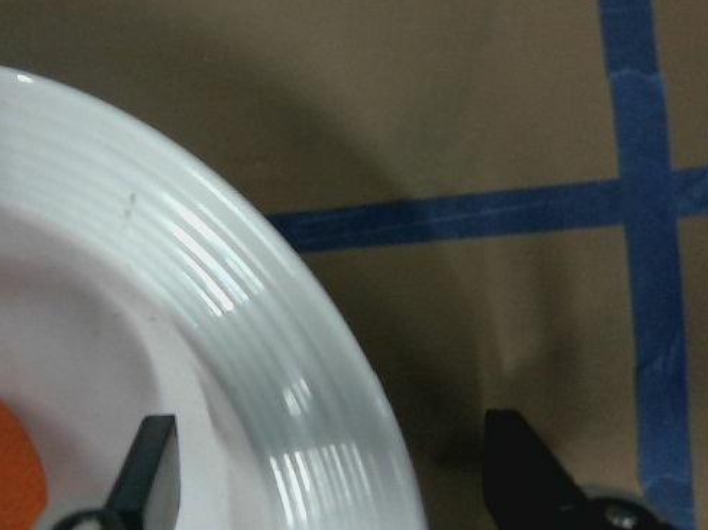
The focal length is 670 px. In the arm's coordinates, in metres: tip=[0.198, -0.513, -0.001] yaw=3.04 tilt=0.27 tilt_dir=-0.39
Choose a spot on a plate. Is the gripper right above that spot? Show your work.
Plate: at (18, 239)
Going straight down, the gripper lands at: (328, 441)
Gap right in the image ≈ -0.067 m
Gap up in the image ≈ 0.050 m
Image right, in the arm's axes = (cos(yaw), sin(yaw)) = (cos(3.04), sin(3.04)) = (-0.995, 0.101)
Image up, in the arm's axes = (-sin(yaw), cos(yaw)) = (-0.101, -0.995)
Move = gap right × image right + gap up × image up = -0.067 × (-0.995, 0.101) + 0.050 × (-0.101, -0.995) = (0.062, -0.057) m
New position = tip + move = (0.198, -0.513) + (0.062, -0.057) = (0.260, -0.570) m
Distance to move = √(0.062² + (-0.057)²) = 0.084 m
Lined up (within 0.02 m)? 0.084 ≥ 0.02, so no
